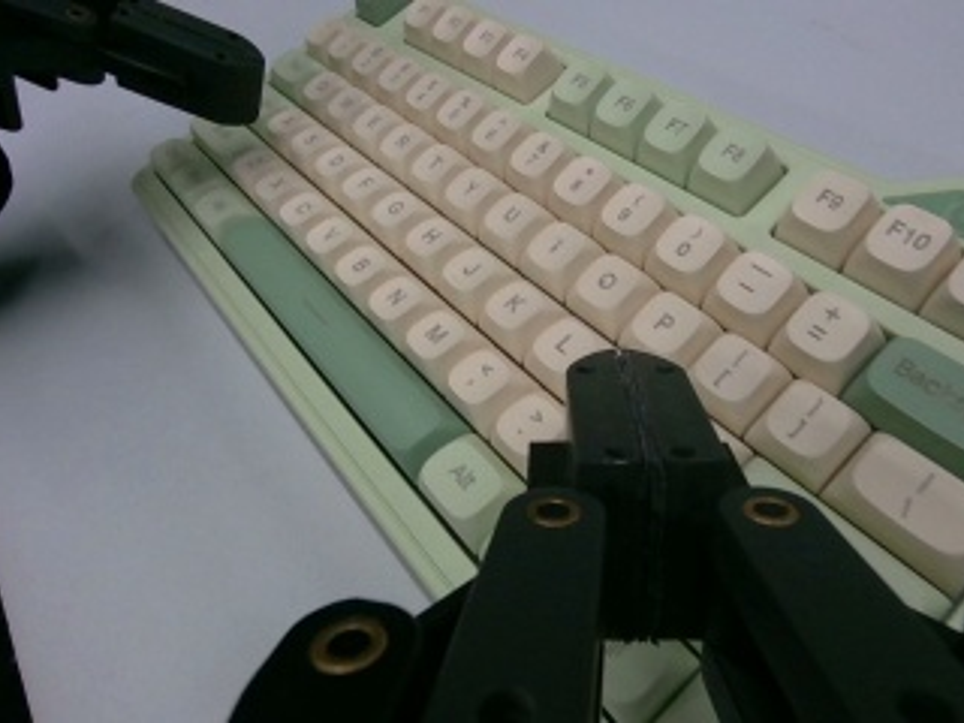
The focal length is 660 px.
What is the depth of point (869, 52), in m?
0.231
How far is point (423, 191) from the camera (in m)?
0.199
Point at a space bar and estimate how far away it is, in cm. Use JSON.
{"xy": [396, 405], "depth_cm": 15.6}
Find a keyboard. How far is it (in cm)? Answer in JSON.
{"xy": [480, 212], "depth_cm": 18.5}
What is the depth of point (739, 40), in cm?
25.2
